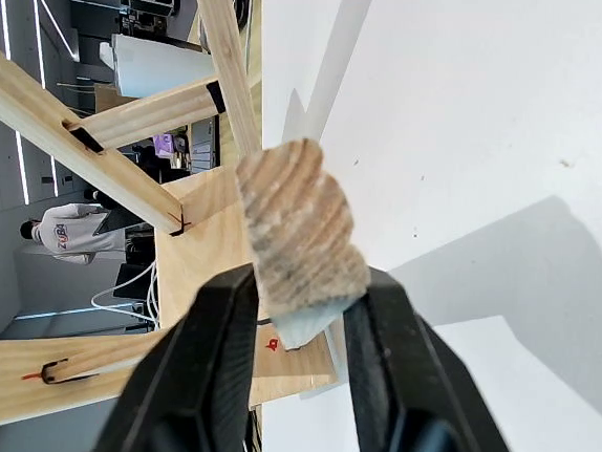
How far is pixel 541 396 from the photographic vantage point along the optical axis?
0.342 feet

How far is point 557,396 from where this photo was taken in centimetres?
10.0

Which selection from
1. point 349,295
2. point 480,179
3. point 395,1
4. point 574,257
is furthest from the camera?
point 395,1

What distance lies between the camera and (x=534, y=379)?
0.107m

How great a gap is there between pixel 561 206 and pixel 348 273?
0.080 metres

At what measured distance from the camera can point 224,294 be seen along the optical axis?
72 mm

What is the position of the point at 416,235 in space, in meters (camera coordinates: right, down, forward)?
(0.056, 0.005, 0.153)

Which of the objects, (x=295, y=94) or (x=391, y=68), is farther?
(x=295, y=94)

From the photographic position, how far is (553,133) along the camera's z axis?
10.4cm

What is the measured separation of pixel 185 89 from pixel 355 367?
0.621ft

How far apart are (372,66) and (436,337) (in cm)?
16.0

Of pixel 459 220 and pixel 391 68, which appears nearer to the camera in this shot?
pixel 459 220

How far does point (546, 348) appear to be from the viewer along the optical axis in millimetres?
104

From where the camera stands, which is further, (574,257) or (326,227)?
(574,257)

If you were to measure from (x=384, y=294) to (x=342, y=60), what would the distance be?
0.179 m

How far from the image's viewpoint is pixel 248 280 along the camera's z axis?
7.9 centimetres

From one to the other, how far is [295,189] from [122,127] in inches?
7.08

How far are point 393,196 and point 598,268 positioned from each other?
8.8cm

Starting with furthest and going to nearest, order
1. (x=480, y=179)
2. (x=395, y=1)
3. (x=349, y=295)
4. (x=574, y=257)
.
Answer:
(x=395, y=1)
(x=480, y=179)
(x=574, y=257)
(x=349, y=295)

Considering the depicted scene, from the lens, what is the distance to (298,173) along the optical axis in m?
0.074

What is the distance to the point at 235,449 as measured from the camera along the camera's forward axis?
68 mm

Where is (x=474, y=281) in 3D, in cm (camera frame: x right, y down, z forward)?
(7.0, 2.3, 12.7)

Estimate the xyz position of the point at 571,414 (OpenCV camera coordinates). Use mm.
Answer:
(87, 61, 97)
